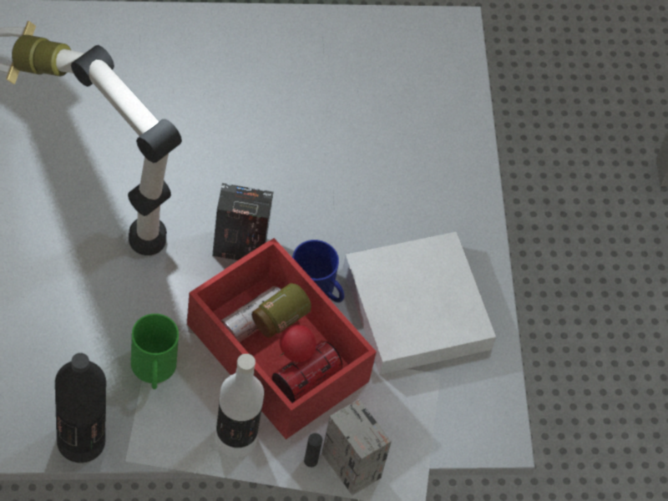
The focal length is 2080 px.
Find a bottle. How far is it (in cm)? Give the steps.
Location: (240, 410)
Opposite edges: (219, 403), (261, 408)
Apparent span = sqrt((261 - 219)**2 + (408 - 403)**2) = 42 px
True span ~ 7.4 cm
Depth = focal length * true span / apparent span = 2080 * 7.4 / 42 = 366.5 cm
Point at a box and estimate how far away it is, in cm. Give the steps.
Location: (418, 302)
Opposite edges: (406, 242), (432, 362)
Apparent span = sqrt((432 - 406)**2 + (362 - 242)**2) = 123 px
True span ~ 24.5 cm
Depth = focal length * true span / apparent span = 2080 * 24.5 / 123 = 414.3 cm
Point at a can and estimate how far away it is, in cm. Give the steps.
Location: (308, 371)
Opposite edges: (280, 389), (337, 351)
Apparent span = sqrt((337 - 280)**2 + (389 - 351)**2) = 69 px
True span ~ 12.8 cm
Depth = focal length * true span / apparent span = 2080 * 12.8 / 69 = 385.9 cm
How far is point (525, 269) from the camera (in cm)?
509.9
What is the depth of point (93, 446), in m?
3.71
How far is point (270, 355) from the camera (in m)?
3.90
